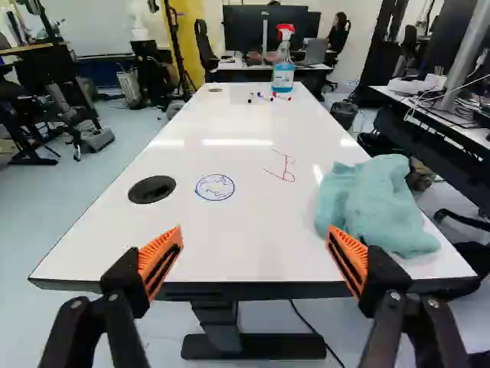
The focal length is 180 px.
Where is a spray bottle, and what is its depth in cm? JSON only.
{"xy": [283, 73], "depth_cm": 89.4}
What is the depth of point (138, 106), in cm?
323.2
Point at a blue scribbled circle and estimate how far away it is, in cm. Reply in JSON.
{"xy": [215, 187], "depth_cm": 37.3}
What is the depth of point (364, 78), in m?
3.055
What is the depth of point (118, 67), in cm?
375.5
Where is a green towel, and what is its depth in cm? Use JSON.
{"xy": [364, 199], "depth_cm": 26.8}
